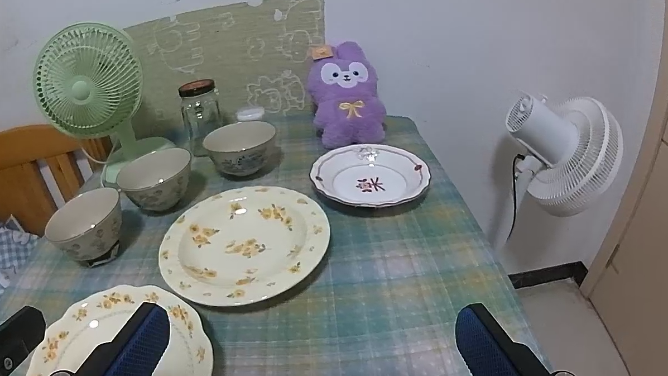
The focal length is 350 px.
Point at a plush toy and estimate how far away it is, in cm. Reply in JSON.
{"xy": [349, 96], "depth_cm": 59.6}
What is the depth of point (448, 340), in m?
0.29
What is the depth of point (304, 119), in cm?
73.0
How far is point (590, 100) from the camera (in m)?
0.54
